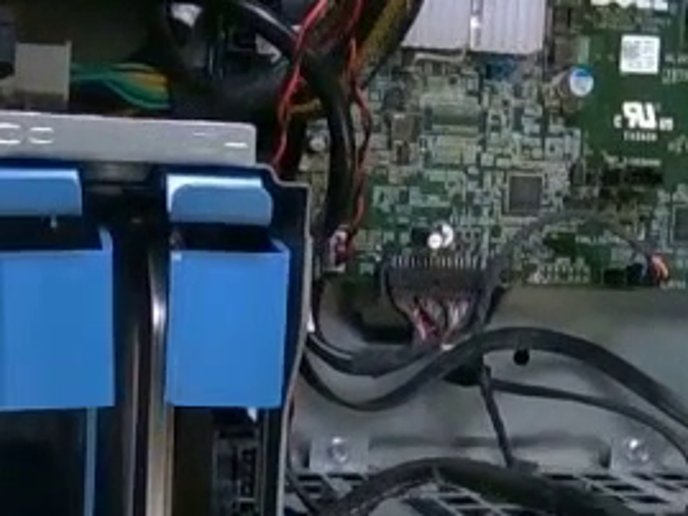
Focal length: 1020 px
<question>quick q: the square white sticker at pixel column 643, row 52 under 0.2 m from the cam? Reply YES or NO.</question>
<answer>NO</answer>
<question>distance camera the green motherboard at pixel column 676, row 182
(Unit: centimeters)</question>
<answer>Around 35.4 cm.</answer>
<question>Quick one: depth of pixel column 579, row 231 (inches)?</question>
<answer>About 13.5 in.</answer>
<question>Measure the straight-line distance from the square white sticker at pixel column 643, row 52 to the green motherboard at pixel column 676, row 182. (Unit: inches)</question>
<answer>Around 1.7 in.</answer>
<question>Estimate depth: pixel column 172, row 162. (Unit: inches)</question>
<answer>I'd estimate 6.4 in.</answer>
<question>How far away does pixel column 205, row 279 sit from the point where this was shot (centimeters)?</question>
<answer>Maybe 16.5 cm.</answer>
